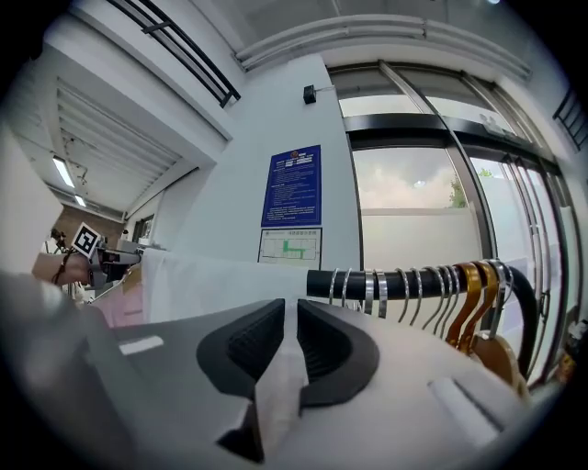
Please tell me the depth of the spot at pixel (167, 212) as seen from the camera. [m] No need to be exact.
Looks like 1.30 m.
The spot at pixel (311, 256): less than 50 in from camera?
yep
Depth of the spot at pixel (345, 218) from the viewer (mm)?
It's about 537 mm away.
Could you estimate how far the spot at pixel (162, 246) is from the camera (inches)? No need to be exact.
The depth is 46 in.
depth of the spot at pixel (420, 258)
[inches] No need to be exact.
Somewhere near 25 in.
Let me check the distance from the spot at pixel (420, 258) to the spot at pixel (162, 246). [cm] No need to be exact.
It's about 223 cm.
